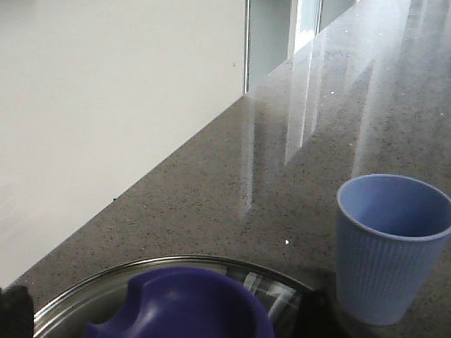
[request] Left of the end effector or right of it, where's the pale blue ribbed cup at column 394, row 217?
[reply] Right, I think.
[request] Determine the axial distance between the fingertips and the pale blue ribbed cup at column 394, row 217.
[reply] 9.3 in in the pointing direction.
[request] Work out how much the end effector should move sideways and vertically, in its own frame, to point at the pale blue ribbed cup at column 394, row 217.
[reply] Move the gripper 7.5 in to the right and 2.9 in down.
